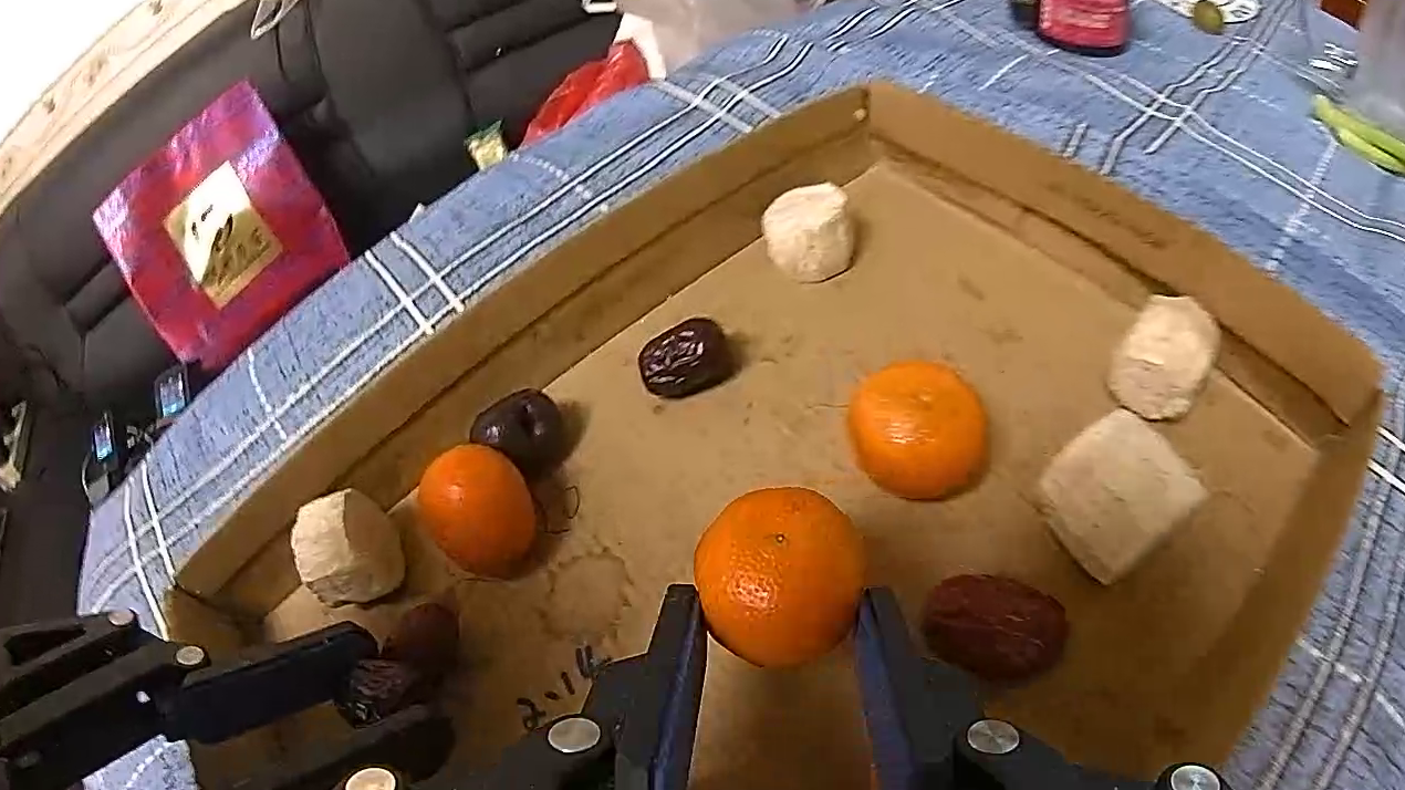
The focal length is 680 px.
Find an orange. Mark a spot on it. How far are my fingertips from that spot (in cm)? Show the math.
Where the fingertips would meet: at (777, 614), depth ≈ 12.9 cm
Orange: at (779, 561), depth ≈ 11.1 cm
Ahead = object depth - fingertip depth = 11.1 - 12.9 = -1.8 cm
Right of the fingertips ≈ 0.0 cm
Down from the fingertips ≈ -1.4 cm
Total distance = sqrt(ahead^2 + right^2 + down^2) = sqrt((-1.8)^2 + 0.0^2 + (-1.4)^2) = 2.3 cm
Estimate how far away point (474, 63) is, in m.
0.81
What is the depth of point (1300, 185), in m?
0.22
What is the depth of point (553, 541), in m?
0.17
